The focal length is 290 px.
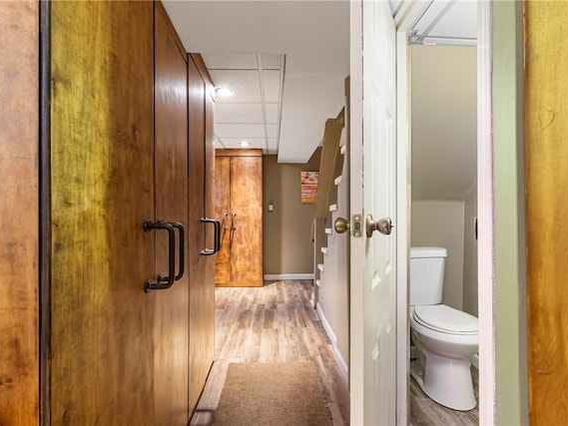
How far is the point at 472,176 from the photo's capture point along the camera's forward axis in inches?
85.6

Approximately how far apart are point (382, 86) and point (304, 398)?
1.74 meters

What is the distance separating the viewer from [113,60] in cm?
79

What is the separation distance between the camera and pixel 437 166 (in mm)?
2159

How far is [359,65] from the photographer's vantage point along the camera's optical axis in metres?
0.84

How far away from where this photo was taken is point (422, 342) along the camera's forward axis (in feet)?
5.78

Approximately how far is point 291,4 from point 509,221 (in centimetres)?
115

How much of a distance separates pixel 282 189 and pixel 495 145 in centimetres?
477

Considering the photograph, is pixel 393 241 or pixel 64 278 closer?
pixel 64 278

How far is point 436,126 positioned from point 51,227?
2.16 m

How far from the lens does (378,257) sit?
3.44 feet

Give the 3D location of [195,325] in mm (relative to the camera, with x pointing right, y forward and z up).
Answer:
(-508, 1661, -643)

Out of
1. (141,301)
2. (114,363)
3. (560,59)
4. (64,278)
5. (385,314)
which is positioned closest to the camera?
(560,59)

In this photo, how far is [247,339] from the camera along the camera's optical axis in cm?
266

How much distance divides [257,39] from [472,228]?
202 centimetres

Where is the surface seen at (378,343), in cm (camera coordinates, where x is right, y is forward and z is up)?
(33, 103, -45)

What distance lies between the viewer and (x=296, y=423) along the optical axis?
61.1 inches

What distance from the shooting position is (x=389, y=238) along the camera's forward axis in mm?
1277

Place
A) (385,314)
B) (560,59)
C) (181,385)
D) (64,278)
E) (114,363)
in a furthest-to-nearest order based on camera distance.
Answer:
(181,385), (385,314), (114,363), (64,278), (560,59)

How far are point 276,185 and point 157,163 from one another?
4194 mm

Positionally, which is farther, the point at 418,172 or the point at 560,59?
the point at 418,172

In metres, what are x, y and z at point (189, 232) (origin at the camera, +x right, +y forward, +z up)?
(-0.50, 1.52, -0.10)

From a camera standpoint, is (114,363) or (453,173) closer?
(114,363)
